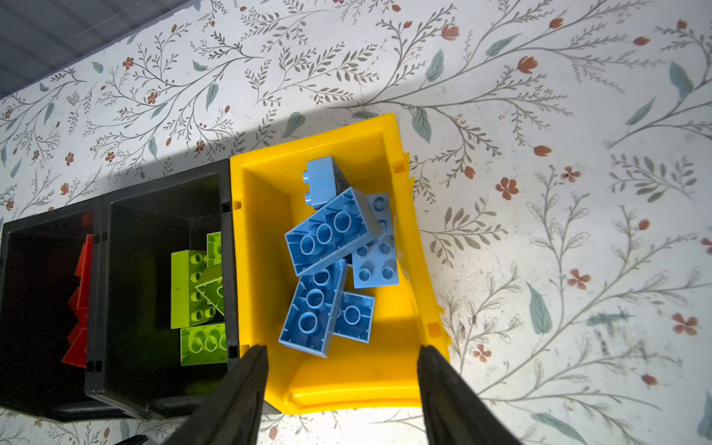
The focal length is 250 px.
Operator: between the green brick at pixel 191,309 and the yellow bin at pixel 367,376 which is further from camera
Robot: green brick
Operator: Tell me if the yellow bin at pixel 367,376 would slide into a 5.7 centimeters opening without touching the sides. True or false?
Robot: false
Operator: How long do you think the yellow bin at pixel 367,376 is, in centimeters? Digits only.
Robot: 17.9
